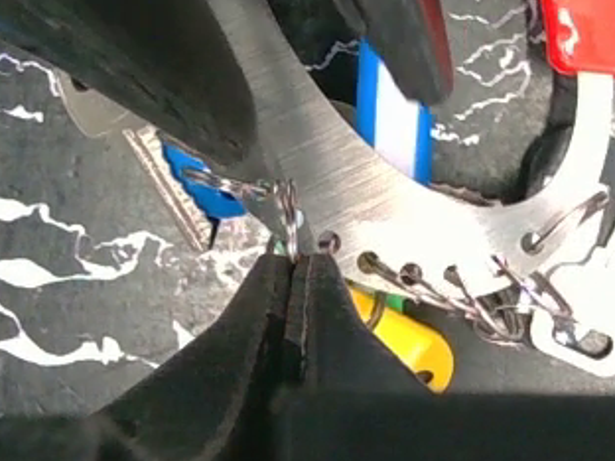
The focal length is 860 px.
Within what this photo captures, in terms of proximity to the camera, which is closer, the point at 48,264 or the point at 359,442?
the point at 359,442

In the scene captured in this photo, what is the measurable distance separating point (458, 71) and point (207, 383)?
112mm

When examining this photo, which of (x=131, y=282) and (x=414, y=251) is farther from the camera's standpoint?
(x=131, y=282)

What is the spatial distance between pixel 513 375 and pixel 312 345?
102 mm

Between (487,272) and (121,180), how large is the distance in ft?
0.275

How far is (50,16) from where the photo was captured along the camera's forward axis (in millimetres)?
94

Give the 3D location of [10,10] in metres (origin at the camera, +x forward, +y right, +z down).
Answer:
(0.092, -0.032, -0.024)

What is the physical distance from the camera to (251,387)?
0.087 metres

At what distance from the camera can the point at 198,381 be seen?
9.0 centimetres

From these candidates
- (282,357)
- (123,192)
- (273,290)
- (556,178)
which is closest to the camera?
(282,357)

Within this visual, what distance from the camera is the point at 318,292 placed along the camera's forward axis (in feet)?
0.395

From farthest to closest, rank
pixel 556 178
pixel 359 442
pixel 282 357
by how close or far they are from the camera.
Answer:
pixel 556 178
pixel 282 357
pixel 359 442

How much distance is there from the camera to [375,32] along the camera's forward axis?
105 mm

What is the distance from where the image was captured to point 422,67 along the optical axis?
0.114m

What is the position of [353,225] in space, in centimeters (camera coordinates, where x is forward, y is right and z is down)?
(17.1, 0.9, -0.1)

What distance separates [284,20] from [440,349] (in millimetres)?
78

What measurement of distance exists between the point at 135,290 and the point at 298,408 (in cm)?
16.7

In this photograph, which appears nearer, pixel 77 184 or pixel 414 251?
pixel 414 251

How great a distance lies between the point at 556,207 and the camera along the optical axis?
0.171m

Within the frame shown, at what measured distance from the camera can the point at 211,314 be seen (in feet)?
0.644

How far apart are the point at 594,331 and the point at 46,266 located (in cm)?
12.3

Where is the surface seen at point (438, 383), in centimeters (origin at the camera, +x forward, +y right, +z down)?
(18.6, 2.8, 3.3)

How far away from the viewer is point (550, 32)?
0.546 ft
